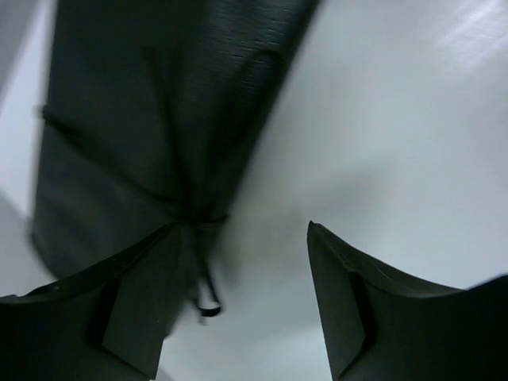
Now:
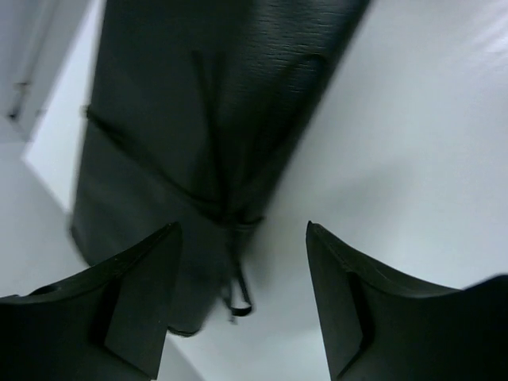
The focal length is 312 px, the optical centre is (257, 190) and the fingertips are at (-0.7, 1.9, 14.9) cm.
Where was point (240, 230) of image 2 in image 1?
[205, 229]
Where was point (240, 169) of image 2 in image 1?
[202, 167]
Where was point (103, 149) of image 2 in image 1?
[61, 151]
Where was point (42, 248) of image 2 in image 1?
out of view
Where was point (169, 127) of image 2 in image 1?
[128, 124]
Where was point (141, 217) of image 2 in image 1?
[102, 218]
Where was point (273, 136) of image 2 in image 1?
[234, 134]
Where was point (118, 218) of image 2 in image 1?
[78, 221]
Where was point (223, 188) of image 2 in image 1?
[185, 186]
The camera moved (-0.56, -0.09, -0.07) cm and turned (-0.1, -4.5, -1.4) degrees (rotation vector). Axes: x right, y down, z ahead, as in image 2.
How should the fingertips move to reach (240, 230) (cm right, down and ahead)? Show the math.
Match in image 1: (205, 229)
Lens distortion: small, but the shift is too small to rely on once the turn is undone
Estimated depth ≈ 16.3 cm
Right of the camera = (x - centre x) · depth / focal length = (240 - 257) · 16.3 / 312 = -0.9 cm
Down from the camera = (y - centre y) · depth / focal length = (230 - 190) · 16.3 / 312 = 2.1 cm
From the fingertips = (right, down, depth) - fingertips = (-0.9, 2.1, 16.3) - (-0.7, 1.9, 14.9) = (-0.2, 0.2, 1.4) cm
Between the fingers? maybe
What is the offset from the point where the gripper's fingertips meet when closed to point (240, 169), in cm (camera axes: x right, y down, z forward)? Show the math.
Match in image 1: (202, 167)
Lens distortion: small
Corrected for the turn = (202, 167) rotated by (0.1, 4.5, 1.4) degrees = (228, 166)
Parallax in x = 228 - 240 = -12 px
Pixels from centre = 228 - 257 = -29 px
Depth = (focal length · move right - pixels from centre · move ahead) / parallax = (312 · (-0.56) - (-29) · (-0.07)) / (-12) = (-174.72 - 2.03) / (-12) = -176.75 / (-12) = 14.7 cm
Right of the camera = (x - centre x) · depth / focal length = (240 - 257) · 14.7 / 312 = -0.8 cm
Down from the camera = (y - centre y) · depth / focal length = (169 - 190) · 14.7 / 312 = -1.0 cm
From the fingertips = (right, down, depth) - fingertips = (-0.8, -1.0, 14.7) - (-0.7, 1.9, 14.9) = (-0.1, -2.9, -0.2) cm
Between the fingers? no
